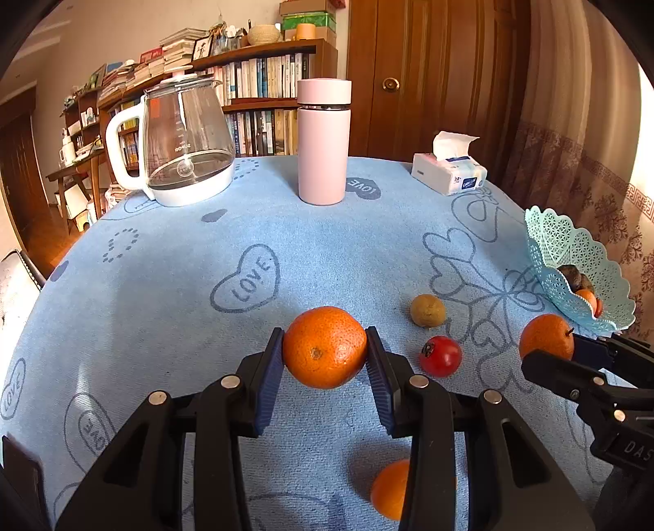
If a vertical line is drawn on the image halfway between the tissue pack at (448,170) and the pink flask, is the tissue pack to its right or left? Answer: Right.
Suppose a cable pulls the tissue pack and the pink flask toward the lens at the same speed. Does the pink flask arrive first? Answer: Yes.
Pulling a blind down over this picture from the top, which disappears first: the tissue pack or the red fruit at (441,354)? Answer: The tissue pack.
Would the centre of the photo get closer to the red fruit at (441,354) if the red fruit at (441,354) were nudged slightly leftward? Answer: Yes.
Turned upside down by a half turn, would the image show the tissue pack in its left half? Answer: Yes.
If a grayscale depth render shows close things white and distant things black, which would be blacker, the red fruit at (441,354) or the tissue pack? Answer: The tissue pack.
